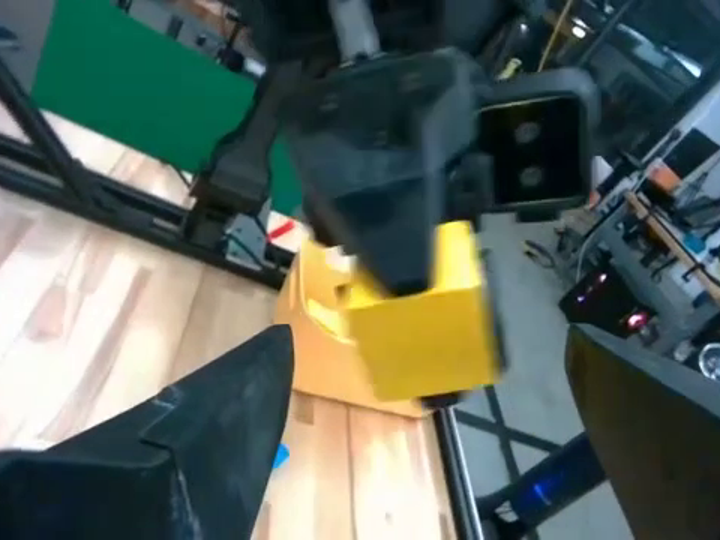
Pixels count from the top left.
Query: The yellow block seen at (420, 318) from the spot at (203, 42), distance? Round it.
Result: 1.6 m
Query: Could you check if the spot at (635, 119) is closer to the camera than 8.6 m? True or false?
Result: True
Query: Which one is closer up, the spot at (513, 384) or the yellow block seen at (420, 318)?
Result: The yellow block seen at (420, 318)
Query: distance from camera to the spot at (561, 231)? Round it.
Result: 4.8 m
